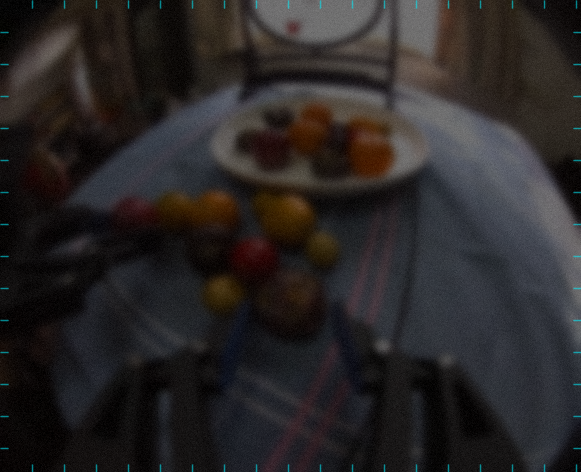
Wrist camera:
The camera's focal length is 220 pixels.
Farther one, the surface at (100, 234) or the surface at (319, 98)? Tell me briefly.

I think the surface at (319, 98).

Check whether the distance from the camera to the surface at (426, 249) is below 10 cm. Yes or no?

no

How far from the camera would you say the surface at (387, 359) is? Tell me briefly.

Its depth is about 6.7 cm.

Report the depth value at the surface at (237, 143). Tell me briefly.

Its depth is about 24.1 cm.

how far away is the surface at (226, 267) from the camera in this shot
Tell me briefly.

Roughly 13.7 cm.

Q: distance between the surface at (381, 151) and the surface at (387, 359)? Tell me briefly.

Roughly 17.2 cm in a straight line.

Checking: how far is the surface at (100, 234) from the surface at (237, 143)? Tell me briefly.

~18.2 cm

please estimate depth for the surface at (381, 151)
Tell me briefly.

Depth: 17.5 cm.

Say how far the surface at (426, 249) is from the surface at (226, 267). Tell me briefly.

14.9 cm

